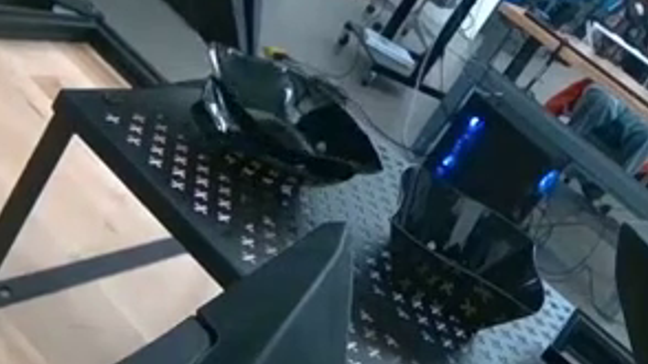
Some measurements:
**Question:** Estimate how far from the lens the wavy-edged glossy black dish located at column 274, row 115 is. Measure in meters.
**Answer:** 0.376

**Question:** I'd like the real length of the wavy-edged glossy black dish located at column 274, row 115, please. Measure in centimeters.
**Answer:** 9.8

